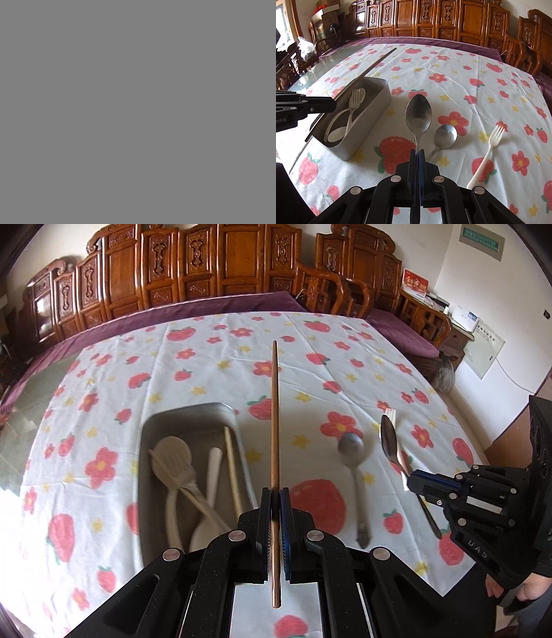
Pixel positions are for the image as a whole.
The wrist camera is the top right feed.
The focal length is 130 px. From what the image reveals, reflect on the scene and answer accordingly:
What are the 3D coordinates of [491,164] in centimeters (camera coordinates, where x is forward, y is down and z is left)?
(19.7, 9.8, -14.9)

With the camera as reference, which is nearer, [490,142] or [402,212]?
[402,212]

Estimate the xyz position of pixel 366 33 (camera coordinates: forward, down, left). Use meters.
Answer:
(1.423, -1.077, 0.647)

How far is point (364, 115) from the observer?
0.24m

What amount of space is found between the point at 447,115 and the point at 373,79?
0.21 m

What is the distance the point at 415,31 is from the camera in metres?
1.19

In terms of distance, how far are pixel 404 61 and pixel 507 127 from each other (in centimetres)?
43.5

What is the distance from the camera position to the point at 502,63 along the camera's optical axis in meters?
0.50

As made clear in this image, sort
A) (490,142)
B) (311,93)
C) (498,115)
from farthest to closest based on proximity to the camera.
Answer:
(311,93) > (498,115) > (490,142)

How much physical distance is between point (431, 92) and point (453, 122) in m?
0.12

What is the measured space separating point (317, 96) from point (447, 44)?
3.318 ft

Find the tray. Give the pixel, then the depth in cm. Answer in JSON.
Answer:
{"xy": [375, 110], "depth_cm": 27.4}

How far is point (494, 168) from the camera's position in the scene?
19.1 cm

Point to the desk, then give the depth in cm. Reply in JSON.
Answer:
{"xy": [459, 89], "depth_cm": 35.1}

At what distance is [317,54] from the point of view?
4.228ft

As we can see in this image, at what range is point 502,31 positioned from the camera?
2.610ft

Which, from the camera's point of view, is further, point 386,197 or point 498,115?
point 498,115

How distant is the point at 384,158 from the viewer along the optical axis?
227 mm

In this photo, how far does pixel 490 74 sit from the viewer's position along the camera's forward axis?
41.8 cm
